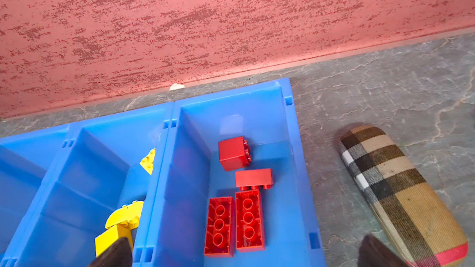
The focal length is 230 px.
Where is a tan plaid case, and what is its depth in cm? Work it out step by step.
Pixel: (423, 230)
Edges: (377, 217), (426, 181)
Size in the image = √((426 − 377)² + (217 − 181)²) = 61 px
Actual size ≈ 6.2 cm
Distance = focal length × actual size / size in the image = 230 × 6.2 / 61 = 23.4 cm
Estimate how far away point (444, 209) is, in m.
0.231
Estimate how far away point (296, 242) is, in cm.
27.6
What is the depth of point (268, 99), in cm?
29.4
